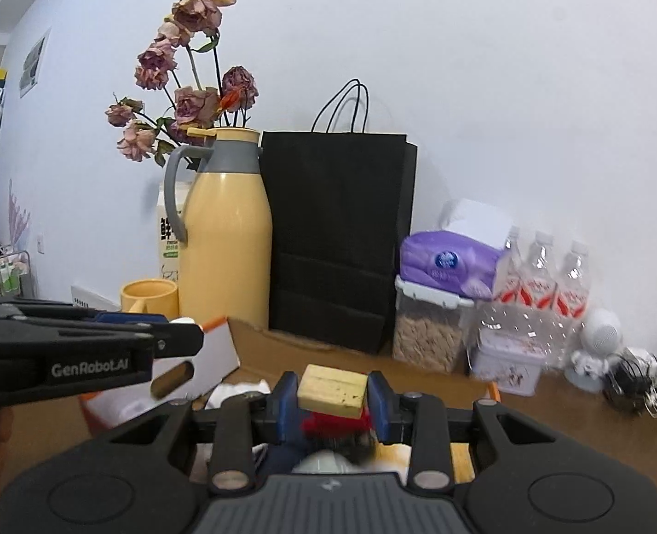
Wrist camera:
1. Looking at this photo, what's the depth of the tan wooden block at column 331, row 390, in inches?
5.4 inches.
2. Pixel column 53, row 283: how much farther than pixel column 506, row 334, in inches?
28.1 inches.
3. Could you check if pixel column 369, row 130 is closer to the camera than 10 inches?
Nope.
